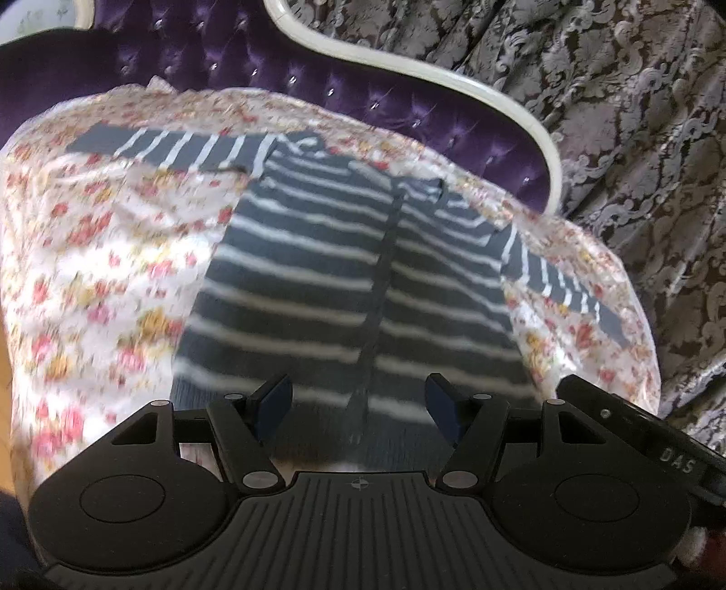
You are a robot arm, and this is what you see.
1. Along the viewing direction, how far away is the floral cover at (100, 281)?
approx. 24.1 centimeters
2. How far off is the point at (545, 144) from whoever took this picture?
approx. 63.1 centimeters
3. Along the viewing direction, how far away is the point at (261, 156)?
approx. 36.9 centimeters
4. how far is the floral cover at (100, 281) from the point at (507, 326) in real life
approx. 41.6 centimeters
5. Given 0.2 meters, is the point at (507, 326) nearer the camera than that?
nope
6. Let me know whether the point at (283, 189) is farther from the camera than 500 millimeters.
nope
